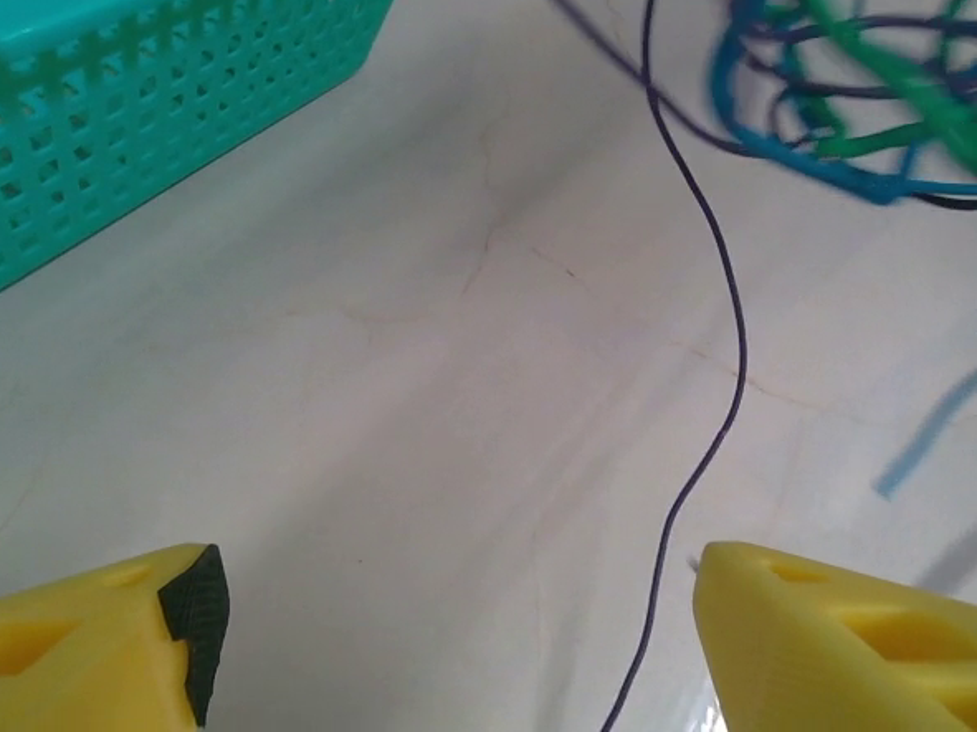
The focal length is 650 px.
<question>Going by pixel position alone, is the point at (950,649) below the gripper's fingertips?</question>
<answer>yes</answer>
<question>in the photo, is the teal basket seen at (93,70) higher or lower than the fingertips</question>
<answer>higher</answer>
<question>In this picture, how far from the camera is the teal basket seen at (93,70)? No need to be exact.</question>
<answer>6 inches</answer>
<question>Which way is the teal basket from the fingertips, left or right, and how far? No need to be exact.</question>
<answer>left: 3 inches</answer>
